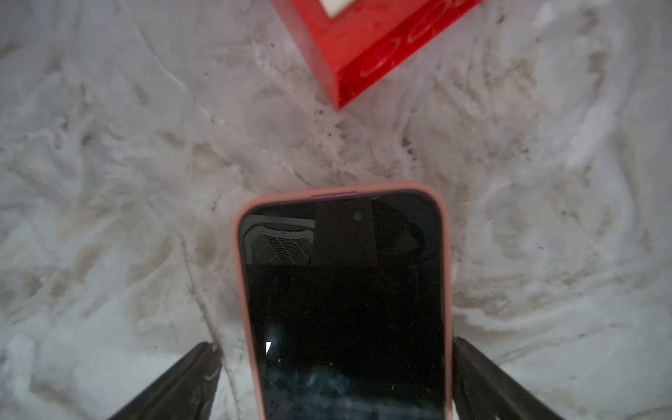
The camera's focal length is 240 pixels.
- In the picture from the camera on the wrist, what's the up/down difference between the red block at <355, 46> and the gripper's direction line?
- Up by 9.6 cm.
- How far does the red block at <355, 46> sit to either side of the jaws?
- Right by 0.5 cm.
